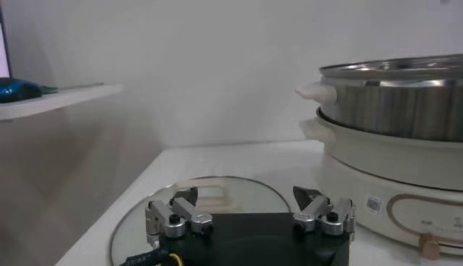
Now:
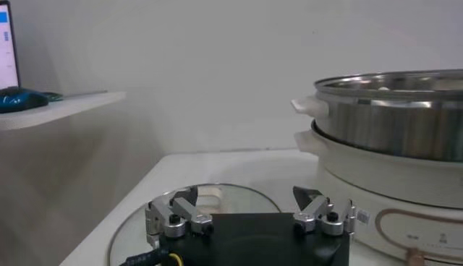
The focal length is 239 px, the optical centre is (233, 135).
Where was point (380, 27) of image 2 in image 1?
[382, 15]
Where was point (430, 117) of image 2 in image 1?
[442, 96]
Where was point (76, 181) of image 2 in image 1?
[73, 178]
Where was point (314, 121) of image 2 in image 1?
[319, 109]
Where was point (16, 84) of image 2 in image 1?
[7, 76]
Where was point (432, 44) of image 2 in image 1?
[435, 31]
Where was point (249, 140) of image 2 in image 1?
[250, 132]
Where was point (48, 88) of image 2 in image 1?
[42, 82]
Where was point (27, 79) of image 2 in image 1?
[19, 72]
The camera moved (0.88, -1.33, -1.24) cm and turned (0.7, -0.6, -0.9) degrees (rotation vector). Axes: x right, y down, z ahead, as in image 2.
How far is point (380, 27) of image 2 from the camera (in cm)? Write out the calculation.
In image 1: (382, 15)
Lens distortion: small
Corrected for the turn = (382, 15) rotated by (-0.7, 0.6, 0.9) degrees = (386, 20)
Shift in y = 20 - 27 = -7 px, too small to triangulate
Estimated depth ≈ 61.1 cm
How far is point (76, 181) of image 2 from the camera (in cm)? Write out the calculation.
In image 1: (73, 178)
Lens distortion: small
Corrected for the turn = (73, 178) rotated by (-0.7, 0.6, 0.9) degrees = (76, 178)
Shift in y = 178 - 181 = -3 px, too small to triangulate
Estimated depth ≈ 80.9 cm
